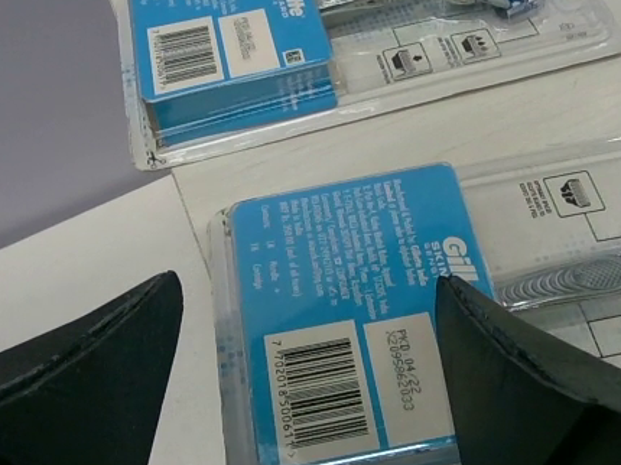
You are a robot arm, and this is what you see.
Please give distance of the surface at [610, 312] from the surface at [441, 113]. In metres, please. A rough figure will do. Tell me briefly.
~0.09m

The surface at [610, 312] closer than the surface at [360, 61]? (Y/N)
Y

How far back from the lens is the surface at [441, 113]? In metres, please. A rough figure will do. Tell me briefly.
About 0.21m.

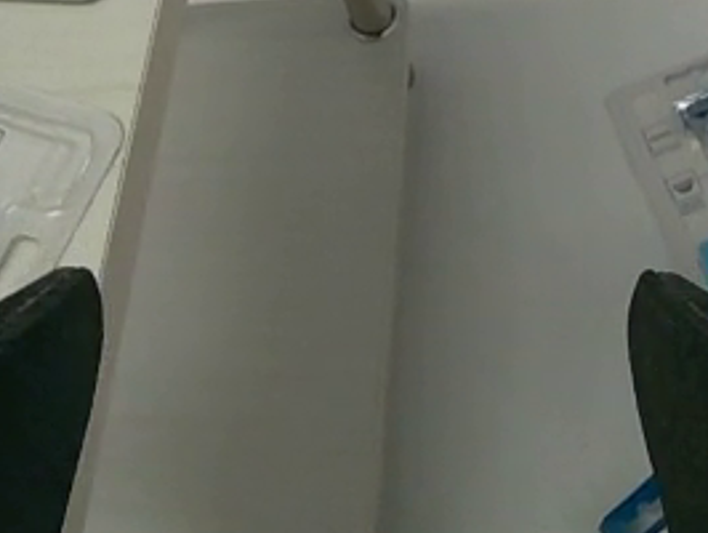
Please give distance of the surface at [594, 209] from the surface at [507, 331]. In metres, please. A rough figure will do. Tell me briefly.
~0.09m

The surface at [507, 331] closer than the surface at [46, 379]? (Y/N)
N

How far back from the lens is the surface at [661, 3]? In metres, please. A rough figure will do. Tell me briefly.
About 0.63m.

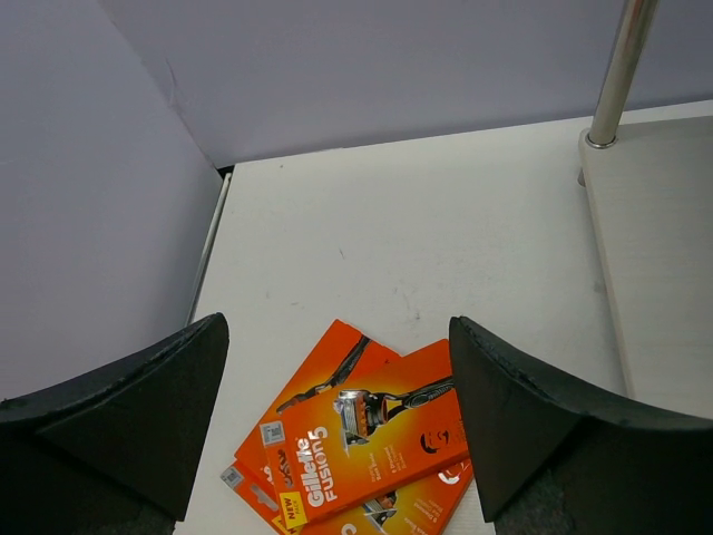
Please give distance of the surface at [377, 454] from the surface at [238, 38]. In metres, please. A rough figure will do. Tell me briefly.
~0.48m

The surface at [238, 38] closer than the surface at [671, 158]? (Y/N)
N

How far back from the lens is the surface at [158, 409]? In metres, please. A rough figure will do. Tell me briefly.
About 0.10m.

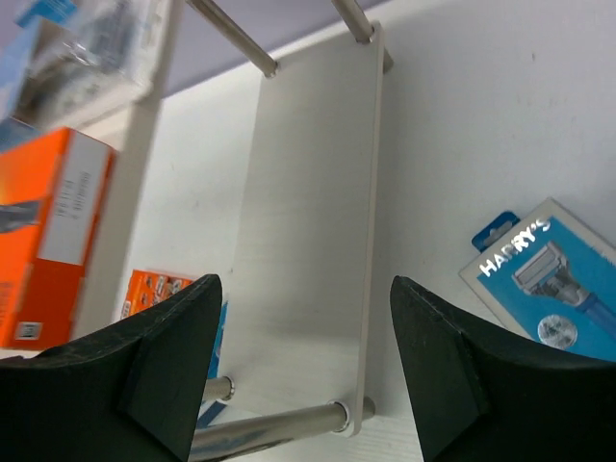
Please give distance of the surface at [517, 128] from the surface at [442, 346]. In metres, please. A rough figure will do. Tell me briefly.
~0.41m

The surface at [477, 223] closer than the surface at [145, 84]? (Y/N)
N

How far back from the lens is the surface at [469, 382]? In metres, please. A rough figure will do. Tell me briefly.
About 0.08m.

